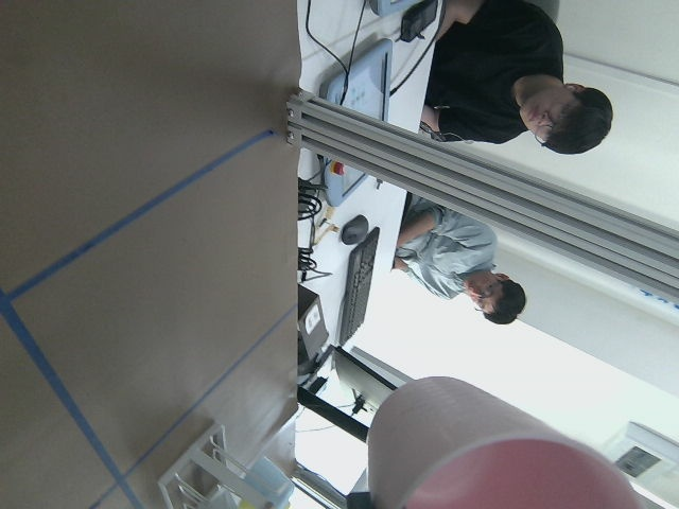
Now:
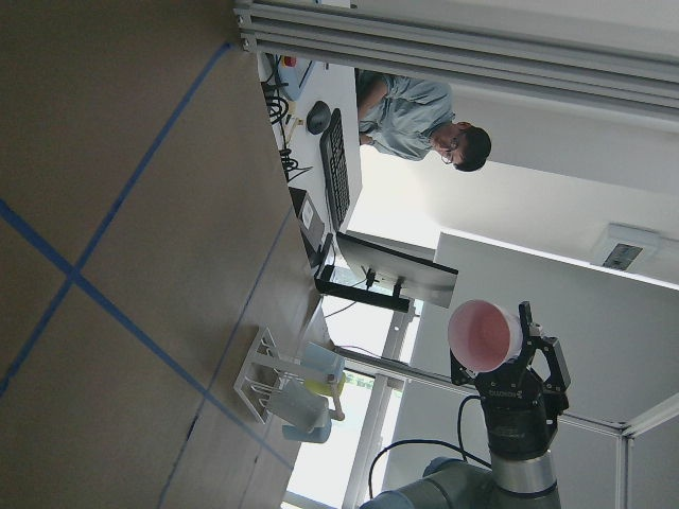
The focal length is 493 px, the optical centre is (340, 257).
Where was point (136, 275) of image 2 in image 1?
[81, 325]
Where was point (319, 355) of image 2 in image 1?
[268, 475]
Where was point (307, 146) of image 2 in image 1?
[334, 253]
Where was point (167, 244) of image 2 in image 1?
[131, 303]
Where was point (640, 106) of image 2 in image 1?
out of view
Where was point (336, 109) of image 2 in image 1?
[376, 228]
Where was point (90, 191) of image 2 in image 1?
[58, 222]
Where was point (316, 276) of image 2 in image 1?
[303, 385]
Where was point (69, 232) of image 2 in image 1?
[15, 257]
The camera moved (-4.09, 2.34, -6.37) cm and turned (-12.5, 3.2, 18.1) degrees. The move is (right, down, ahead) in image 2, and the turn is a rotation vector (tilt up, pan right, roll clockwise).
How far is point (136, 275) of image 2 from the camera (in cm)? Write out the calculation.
Same point in image 1: (81, 325)
Lens distortion: small
With the camera's turn undone = (81, 325) rotated by (12.5, -3.2, -18.1) degrees = (70, 301)
Parallax in x = 70 − 136 = -66 px
Pixels from centre = 70 − 340 = -270 px
Depth = (focal length × move right − pixels from centre × move ahead) ÷ parallax = (493 × (-4.09) − (-270) × (-6.37)) ÷ (-66) = (-2016.37 − 1719.9) ÷ (-66) = -3736.27 ÷ (-66) = 56.6 cm
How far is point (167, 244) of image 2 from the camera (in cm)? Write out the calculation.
Same point in image 1: (131, 303)
Lens distortion: small
With the camera's turn undone = (131, 303) rotated by (12.5, -3.2, -18.1) degrees = (109, 265)
Parallax in x = 109 − 167 = -58 px
Pixels from centre = 109 − 340 = -231 px
Depth = (focal length × move right − pixels from centre × move ahead) ÷ parallax = (493 × (-4.09) − (-231) × (-6.37)) ÷ (-58) = (-2016.37 − 1471.47) ÷ (-58) = -3487.84 ÷ (-58) = 60.1 cm
